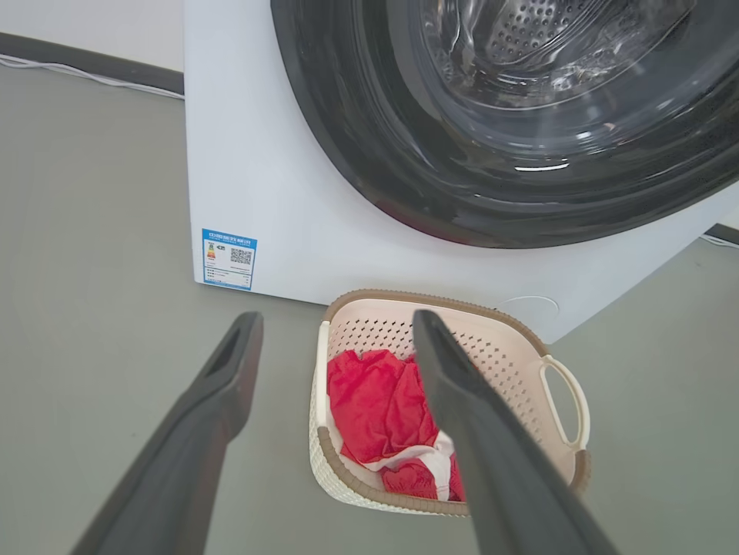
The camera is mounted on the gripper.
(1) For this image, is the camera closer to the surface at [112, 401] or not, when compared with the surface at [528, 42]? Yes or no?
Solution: no
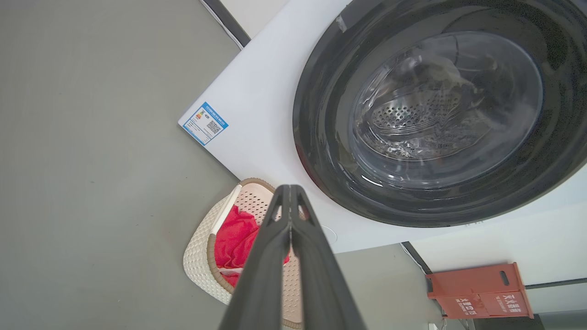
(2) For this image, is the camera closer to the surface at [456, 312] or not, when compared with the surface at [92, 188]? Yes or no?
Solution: no
